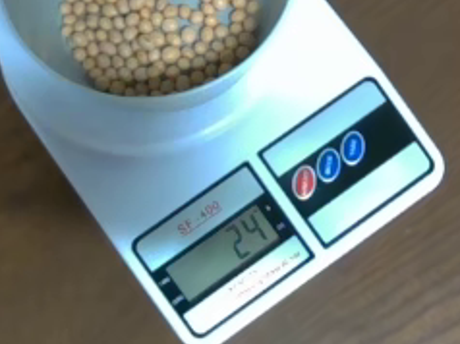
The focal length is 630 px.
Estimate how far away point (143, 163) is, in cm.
29.3
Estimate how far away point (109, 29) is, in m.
0.28
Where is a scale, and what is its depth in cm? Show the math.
Pixel: (238, 176)
Endpoints: (70, 181), (327, 1)
Span in the image = sqrt((327 - 70)**2 + (181 - 1)**2) = 314 px
Real span ~ 15.1 cm
Depth = focal length * real span / span in the image = 630 * 15.1 / 314 = 30.3 cm
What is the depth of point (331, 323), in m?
0.31
